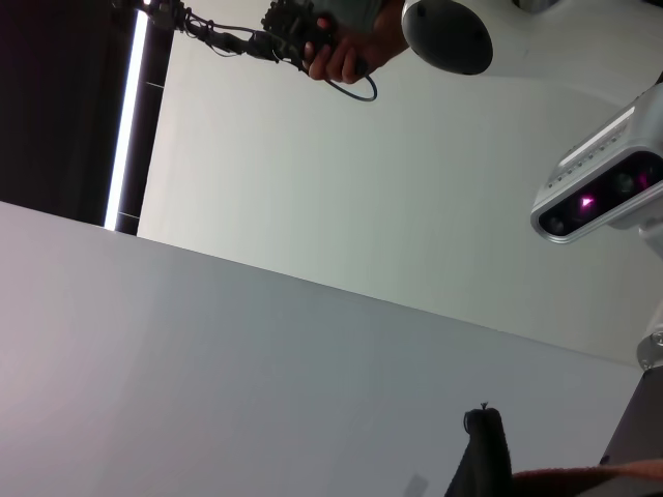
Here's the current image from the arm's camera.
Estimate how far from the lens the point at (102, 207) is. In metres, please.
It's roughly 3.409 metres from the lens.
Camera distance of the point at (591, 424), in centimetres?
I'd say 68.8 centimetres.
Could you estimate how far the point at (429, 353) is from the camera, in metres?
About 0.731 metres.
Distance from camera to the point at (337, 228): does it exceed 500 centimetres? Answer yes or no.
No.
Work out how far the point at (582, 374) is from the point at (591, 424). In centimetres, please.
Roughly 5.3 centimetres in a straight line.
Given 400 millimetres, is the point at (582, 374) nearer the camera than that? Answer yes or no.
No.
